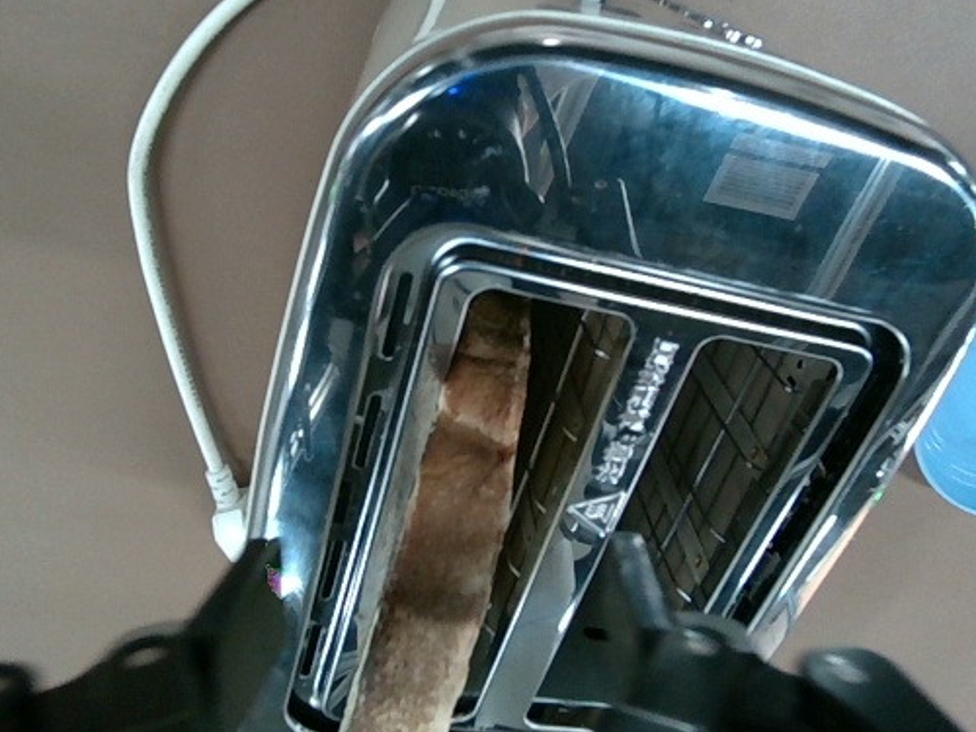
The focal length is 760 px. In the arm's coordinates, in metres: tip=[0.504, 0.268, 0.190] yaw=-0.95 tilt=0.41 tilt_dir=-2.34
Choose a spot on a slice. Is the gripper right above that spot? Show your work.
Slice: pixel (451, 529)
Going straight down, the gripper lands at: (448, 567)
Error right in the picture ≈ 0.001 m
Error up in the picture ≈ 0.027 m
Picture right, in the arm's axes = (cos(yaw), sin(yaw)) = (cos(-0.95), sin(-0.95)) = (0.582, -0.813)
Picture up, in the arm's axes = (-sin(yaw), cos(yaw)) = (0.813, 0.582)
Move = error right · picture right + error up · picture up = 0.001 · (0.582, -0.813) + 0.027 · (0.813, 0.582) = (0.023, 0.015) m
New position = tip + move = (0.504, 0.268) + (0.023, 0.015) = (0.527, 0.283) m
Distance to move = √(0.023² + 0.015²) = 0.027 m
Lined up (within 0.02 m)? 0.027 ≥ 0.02, so no
